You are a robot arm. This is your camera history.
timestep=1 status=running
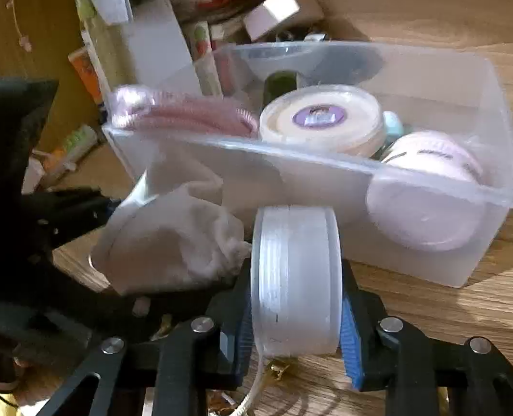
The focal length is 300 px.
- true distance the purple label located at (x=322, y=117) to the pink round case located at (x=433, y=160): 0.063 meters
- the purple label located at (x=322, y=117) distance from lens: 0.148 meters
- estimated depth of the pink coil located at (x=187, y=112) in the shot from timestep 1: 0.168 meters
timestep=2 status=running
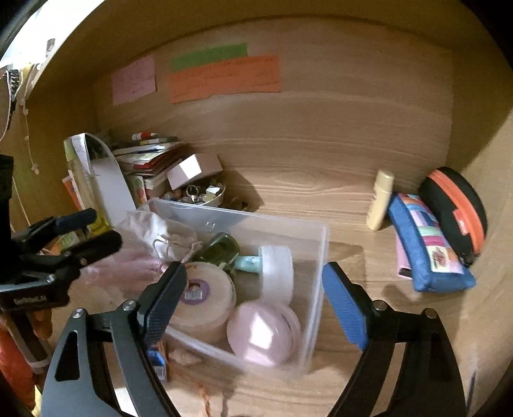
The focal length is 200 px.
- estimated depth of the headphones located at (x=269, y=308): 0.141 meters
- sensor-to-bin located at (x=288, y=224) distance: 0.223 meters
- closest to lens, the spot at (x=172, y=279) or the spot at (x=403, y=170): the spot at (x=172, y=279)
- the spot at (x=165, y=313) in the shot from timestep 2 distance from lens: 0.077 meters
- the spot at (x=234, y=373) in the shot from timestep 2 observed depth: 0.142 meters
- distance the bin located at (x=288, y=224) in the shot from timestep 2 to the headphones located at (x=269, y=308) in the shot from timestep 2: 0.106 meters
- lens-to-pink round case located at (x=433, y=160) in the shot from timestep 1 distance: 0.109 meters
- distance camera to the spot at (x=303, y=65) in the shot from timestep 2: 0.230 meters
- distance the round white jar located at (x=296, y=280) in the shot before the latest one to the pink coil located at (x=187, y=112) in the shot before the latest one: 0.120 meters
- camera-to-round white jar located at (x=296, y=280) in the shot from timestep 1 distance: 0.098 meters
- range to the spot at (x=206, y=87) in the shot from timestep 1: 0.278 meters
